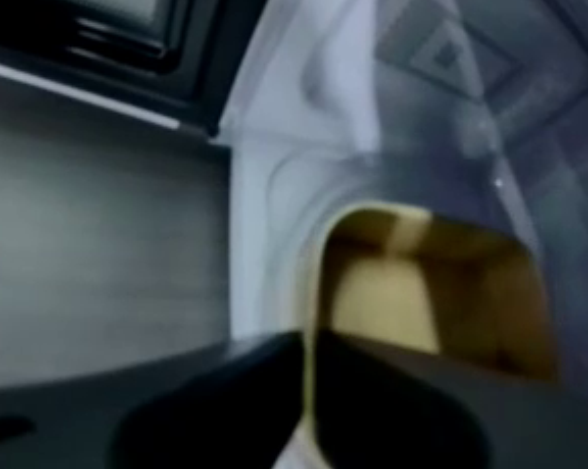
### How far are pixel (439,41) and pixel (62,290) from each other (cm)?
28.4cm

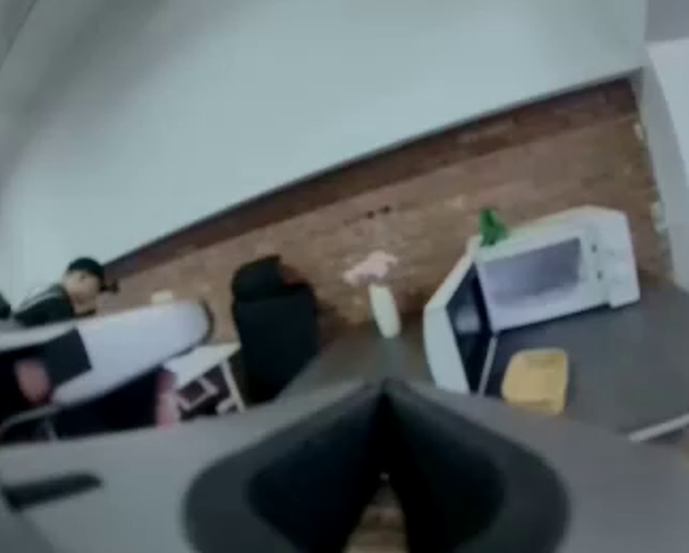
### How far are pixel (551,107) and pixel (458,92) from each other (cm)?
36.7cm

